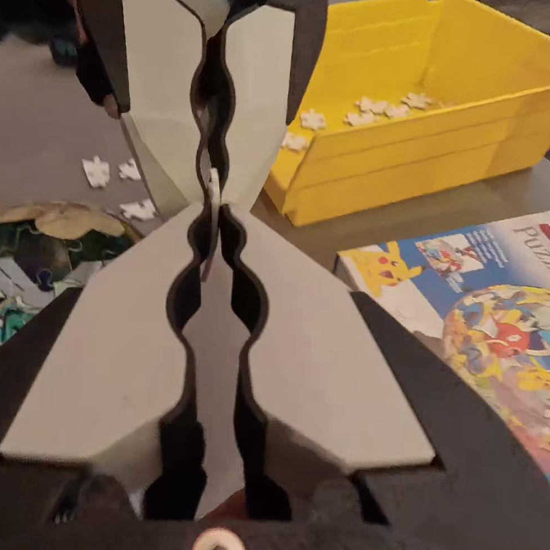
Looking at this photo, what's the depth of point (449,395)?
Along the camera's viewing axis, point (449,395) is 79 mm out.
whats closer to the camera the yellow bin at (406,172) or point (336,446)
In the depth comparison of the yellow bin at (406,172) and point (336,446), the closer one is point (336,446).
Estimate how far from the lens point (74,335) is.
In camera coordinates, point (74,335) has a depth of 80 mm.
Which of point (260,91) or point (86,311) is the shorter distance from the camera?
Between point (260,91) and point (86,311), the one more in the foreground is point (86,311).
